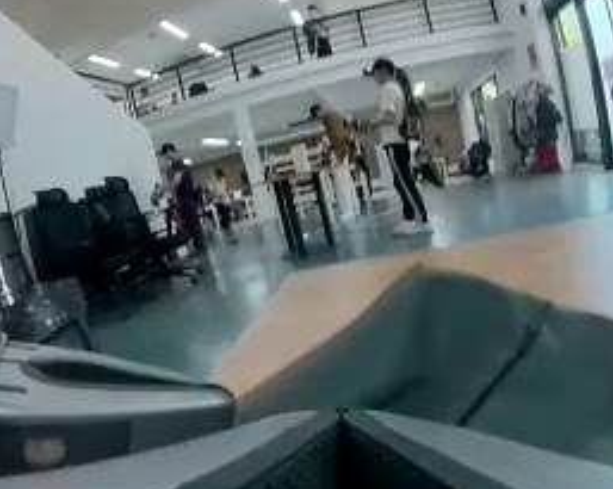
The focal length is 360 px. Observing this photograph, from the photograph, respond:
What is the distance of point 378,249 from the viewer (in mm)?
3023

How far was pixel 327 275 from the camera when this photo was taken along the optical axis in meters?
0.907

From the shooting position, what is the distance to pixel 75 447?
103 mm

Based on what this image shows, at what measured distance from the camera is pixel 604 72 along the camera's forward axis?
134.40 inches
